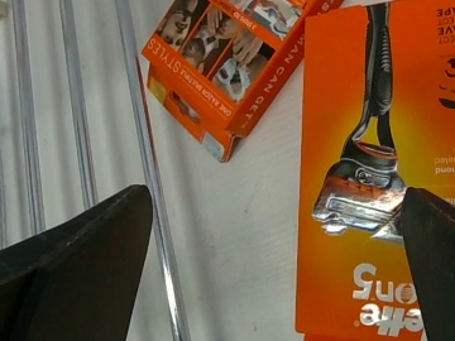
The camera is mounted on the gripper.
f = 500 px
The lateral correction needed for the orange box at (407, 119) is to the right.
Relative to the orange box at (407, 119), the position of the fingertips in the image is lower.
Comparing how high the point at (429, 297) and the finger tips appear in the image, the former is lower.
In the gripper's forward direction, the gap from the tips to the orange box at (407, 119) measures 8.1 centimetres.
